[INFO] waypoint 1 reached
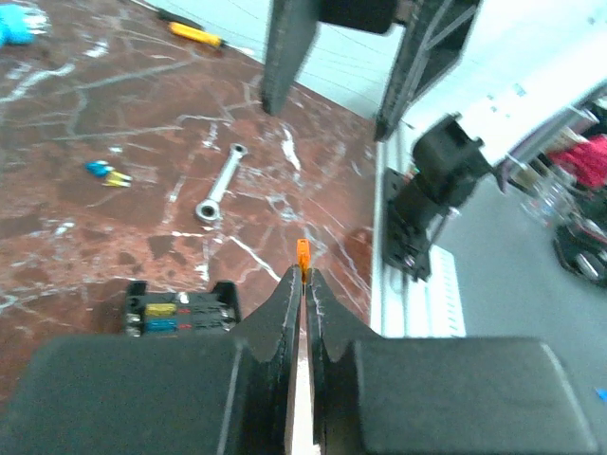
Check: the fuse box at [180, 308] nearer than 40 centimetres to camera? yes
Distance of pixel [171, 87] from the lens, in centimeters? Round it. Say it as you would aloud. forty-nine centimetres
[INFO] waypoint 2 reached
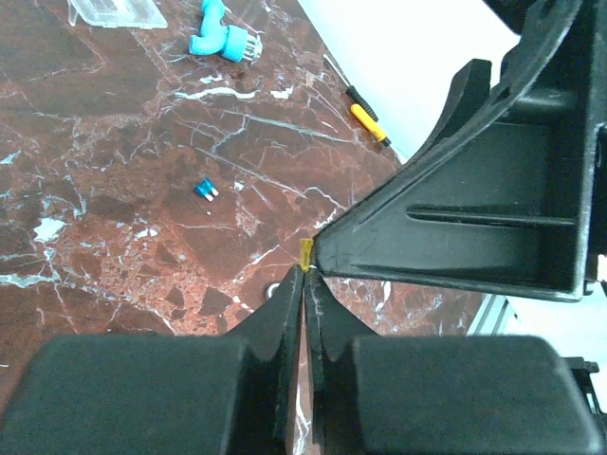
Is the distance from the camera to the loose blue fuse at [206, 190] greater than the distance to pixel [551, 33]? yes
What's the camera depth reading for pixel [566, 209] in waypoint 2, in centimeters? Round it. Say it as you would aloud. eleven centimetres
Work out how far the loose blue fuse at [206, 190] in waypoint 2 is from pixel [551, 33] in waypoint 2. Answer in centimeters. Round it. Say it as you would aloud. twenty-nine centimetres
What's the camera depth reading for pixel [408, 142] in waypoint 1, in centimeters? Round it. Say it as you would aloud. sixty-nine centimetres
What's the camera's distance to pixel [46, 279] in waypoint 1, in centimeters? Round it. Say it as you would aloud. twenty-eight centimetres
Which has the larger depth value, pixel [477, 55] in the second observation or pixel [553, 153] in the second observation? pixel [477, 55] in the second observation
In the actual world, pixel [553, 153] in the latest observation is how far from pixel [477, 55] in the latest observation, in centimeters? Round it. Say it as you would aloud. fifty-two centimetres
